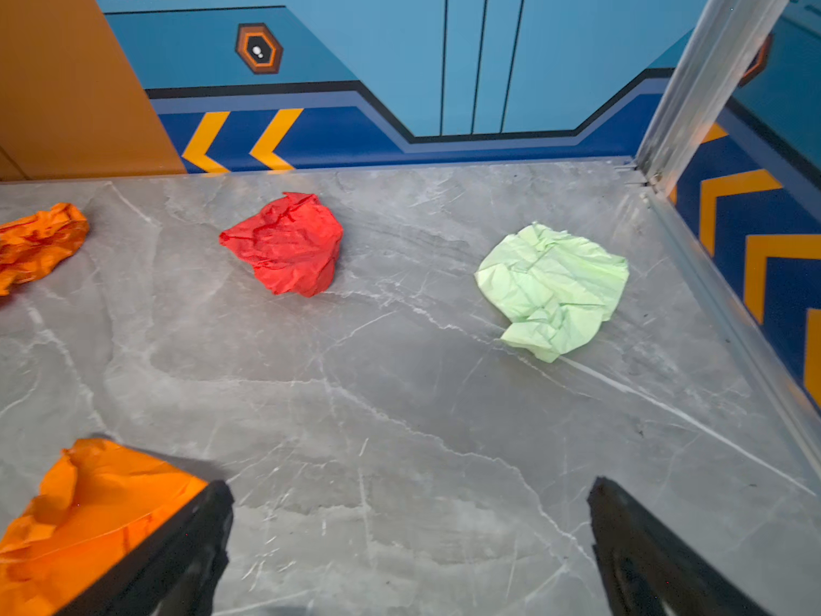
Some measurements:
[request] Suppose the camera were aimed squarely at the pale green scrap at pixel (553, 281). Which way, right or left, should it pan to center the orange scrap at pixel (42, 239)?
[reply] left
[request] If a tracker's offset is estimated x minus true x (rightward positive), and it put the estimate on the pale green scrap at pixel (553, 281) when the truth was the orange scrap at pixel (42, 239), is the offset negative or positive?
[reply] positive
